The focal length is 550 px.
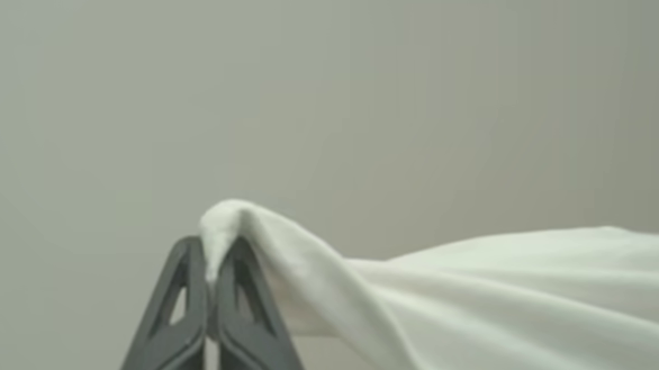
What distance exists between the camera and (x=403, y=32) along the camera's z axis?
34.5 centimetres

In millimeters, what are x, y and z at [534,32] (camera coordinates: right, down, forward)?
(121, -93, 378)

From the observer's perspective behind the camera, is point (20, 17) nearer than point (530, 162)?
Yes

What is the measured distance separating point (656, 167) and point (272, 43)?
290mm

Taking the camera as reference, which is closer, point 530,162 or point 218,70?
point 218,70

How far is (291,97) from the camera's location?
32.2cm

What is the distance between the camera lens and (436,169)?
372mm

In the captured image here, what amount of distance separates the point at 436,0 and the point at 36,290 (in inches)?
11.33

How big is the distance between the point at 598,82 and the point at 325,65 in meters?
0.186

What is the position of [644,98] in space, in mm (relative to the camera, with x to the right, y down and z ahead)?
(202, -56, 420)

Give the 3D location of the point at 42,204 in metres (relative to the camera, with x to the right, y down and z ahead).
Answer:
(-0.153, 0.009, 0.270)

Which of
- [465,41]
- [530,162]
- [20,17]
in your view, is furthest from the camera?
[530,162]

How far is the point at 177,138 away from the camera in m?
0.298

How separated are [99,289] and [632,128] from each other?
14.30 inches

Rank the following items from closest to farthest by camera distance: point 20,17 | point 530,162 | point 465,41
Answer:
point 20,17
point 465,41
point 530,162

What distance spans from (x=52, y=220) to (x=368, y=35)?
0.686ft

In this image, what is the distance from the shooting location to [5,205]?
26.2cm

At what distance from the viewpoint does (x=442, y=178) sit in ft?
1.233

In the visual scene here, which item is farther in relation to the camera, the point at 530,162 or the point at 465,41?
the point at 530,162

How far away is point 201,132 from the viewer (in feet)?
0.990

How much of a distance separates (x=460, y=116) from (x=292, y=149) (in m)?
0.109

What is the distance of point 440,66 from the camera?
1.173ft

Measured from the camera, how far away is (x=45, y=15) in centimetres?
26.0
